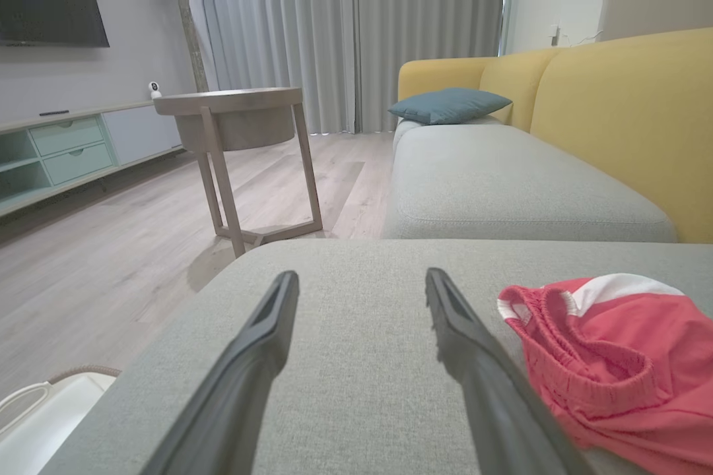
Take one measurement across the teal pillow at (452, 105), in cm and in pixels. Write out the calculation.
True size ~ 64.3 cm
Edges: (389, 108), (510, 103)
Apparent size = sqrt((510 - 389)**2 + (108 - 103)**2) = 121 px
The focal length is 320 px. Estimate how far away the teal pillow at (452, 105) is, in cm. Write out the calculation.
Distance from the camera = focal length * true size / apparent size = 320 * 64.3 / 121 = 170.0 cm
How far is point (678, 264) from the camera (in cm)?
36.8
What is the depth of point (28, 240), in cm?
146.1
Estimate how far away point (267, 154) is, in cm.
285.3
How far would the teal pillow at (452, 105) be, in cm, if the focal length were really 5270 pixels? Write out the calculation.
Distance from the camera = focal length * true size / apparent size = 5270 * 64.3 / 121 = 2800.5 cm
